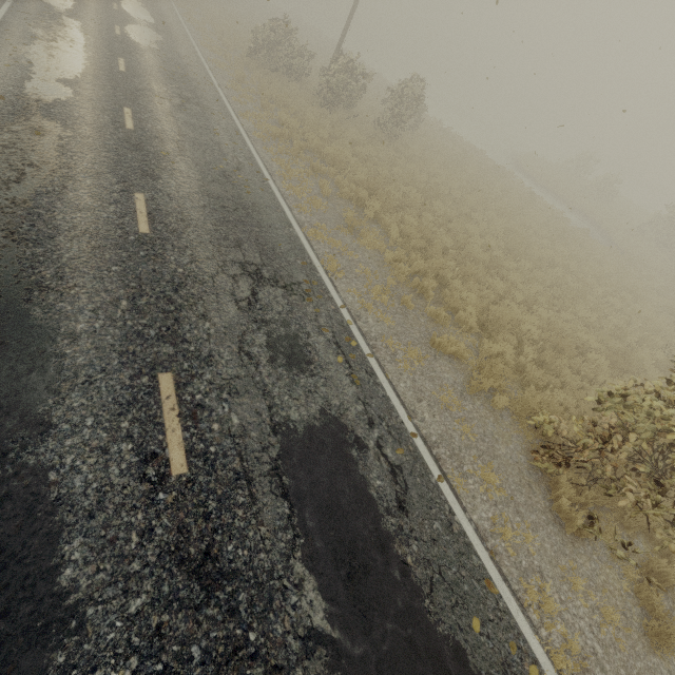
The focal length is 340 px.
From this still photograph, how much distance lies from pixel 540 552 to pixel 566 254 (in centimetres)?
1394

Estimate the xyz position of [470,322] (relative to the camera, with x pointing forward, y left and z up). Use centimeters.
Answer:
(859, -339, 39)

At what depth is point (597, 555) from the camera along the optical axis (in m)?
5.60

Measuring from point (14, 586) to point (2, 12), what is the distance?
63.6 ft

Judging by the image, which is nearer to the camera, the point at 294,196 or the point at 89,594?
the point at 89,594

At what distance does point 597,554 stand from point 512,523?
163cm

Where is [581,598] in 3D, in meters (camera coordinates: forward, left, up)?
(5.01, -3.62, -3.87)

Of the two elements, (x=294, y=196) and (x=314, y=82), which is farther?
(x=314, y=82)

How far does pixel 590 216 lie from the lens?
25.0 m

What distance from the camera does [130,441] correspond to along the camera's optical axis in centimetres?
412

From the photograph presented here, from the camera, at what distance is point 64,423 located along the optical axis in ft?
13.2

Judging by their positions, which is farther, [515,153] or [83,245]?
[515,153]

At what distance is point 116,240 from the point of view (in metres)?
6.32

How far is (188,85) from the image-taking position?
13.5 metres

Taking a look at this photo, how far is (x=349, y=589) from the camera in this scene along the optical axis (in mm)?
3875

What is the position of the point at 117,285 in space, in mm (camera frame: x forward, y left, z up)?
(5641, 3675, 873)

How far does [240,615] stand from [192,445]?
6.26ft

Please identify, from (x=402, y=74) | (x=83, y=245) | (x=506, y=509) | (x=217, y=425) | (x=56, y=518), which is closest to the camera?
(x=56, y=518)

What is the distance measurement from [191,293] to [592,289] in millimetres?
15540

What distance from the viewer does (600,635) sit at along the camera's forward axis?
15.6ft

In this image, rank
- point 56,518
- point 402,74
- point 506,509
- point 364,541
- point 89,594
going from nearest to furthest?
point 89,594 → point 56,518 → point 364,541 → point 506,509 → point 402,74

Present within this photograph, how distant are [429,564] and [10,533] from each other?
4629 millimetres

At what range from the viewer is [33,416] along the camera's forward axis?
3.97 m
